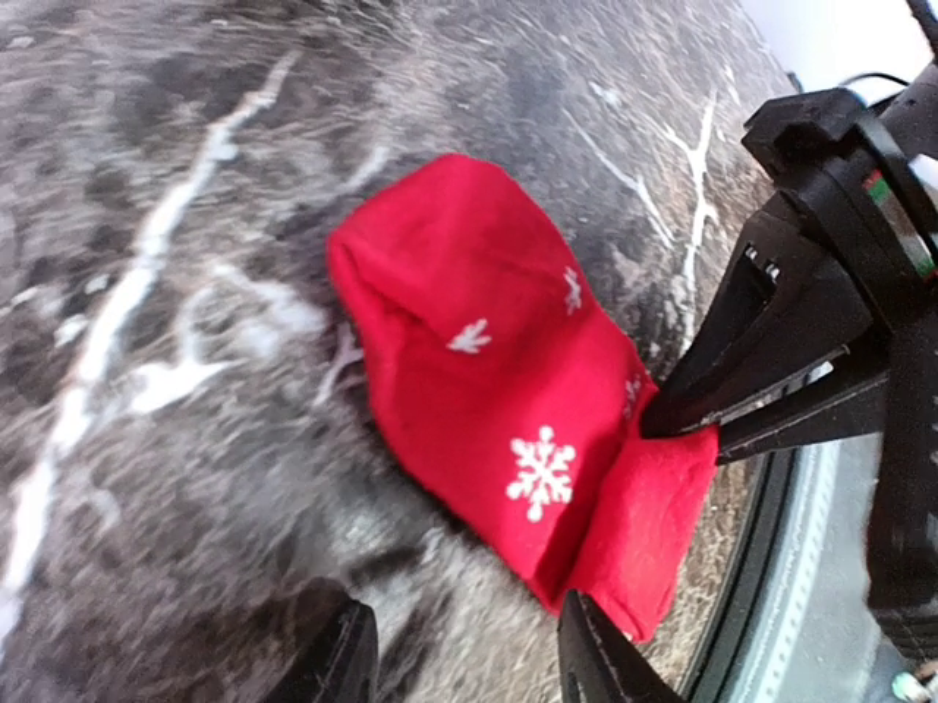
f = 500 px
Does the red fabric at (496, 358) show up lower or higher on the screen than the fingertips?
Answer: Higher.
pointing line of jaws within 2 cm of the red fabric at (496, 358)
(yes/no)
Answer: No.
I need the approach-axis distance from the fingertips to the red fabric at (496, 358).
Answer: 4.7 cm.
